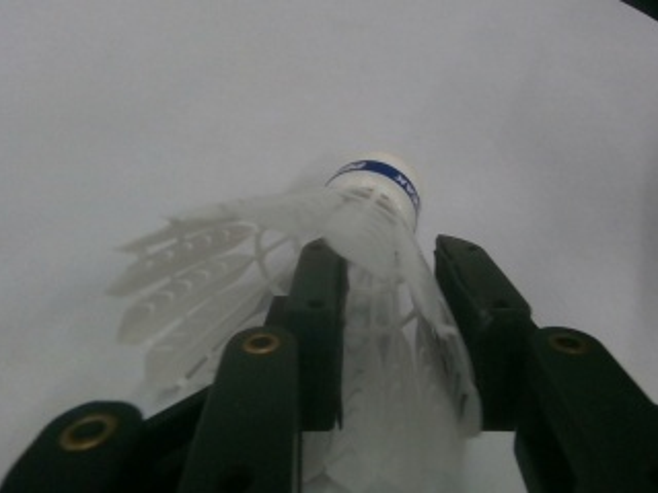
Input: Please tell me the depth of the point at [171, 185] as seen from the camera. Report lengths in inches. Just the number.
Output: 5.0
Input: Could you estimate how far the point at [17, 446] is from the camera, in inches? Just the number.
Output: 3.4
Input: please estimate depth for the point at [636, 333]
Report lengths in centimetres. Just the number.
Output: 13.7
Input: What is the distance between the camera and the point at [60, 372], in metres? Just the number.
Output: 0.094
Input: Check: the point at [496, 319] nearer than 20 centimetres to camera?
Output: yes
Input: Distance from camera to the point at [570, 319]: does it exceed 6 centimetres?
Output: yes
